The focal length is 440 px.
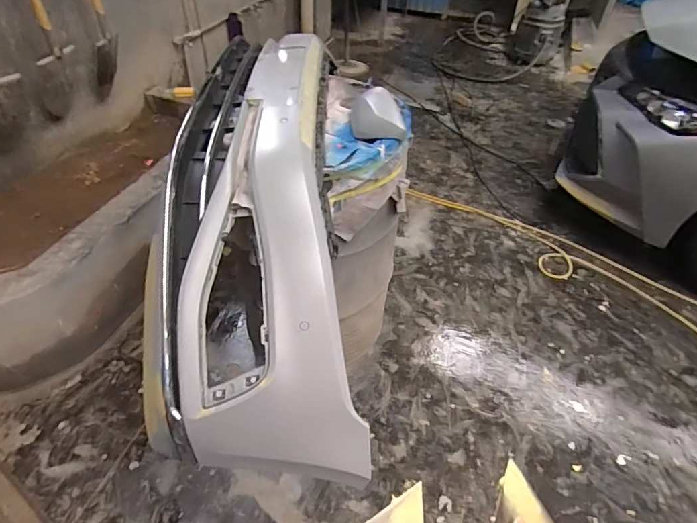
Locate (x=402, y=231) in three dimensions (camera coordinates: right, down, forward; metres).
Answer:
(0.281, -0.157, 2.260)

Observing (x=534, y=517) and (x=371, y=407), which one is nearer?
(x=534, y=517)

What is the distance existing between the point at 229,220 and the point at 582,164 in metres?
1.884

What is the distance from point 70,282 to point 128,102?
1.481m

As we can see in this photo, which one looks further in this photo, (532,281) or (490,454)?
(532,281)

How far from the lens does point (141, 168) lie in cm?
226.9

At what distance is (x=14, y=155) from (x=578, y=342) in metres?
2.486

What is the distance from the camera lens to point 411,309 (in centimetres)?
189.3

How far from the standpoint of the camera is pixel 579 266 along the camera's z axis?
2.136 m

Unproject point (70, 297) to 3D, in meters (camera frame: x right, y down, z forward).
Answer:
(-0.967, 0.124, 1.518)

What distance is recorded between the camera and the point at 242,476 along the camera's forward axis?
1.344m

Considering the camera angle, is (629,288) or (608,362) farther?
(629,288)

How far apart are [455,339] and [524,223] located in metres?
0.962

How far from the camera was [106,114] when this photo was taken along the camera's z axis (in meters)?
2.411

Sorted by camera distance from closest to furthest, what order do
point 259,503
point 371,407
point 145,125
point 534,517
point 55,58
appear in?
1. point 534,517
2. point 259,503
3. point 371,407
4. point 55,58
5. point 145,125

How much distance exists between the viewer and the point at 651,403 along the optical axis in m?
1.592

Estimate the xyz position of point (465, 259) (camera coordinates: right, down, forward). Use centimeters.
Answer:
(57.4, -1.0, 213.5)

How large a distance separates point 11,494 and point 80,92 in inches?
68.75

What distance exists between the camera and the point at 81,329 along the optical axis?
162.0cm

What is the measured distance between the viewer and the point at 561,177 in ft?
7.422

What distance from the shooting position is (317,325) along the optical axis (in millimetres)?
869

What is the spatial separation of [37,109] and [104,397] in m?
1.267

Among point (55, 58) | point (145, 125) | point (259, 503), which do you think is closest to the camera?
point (259, 503)
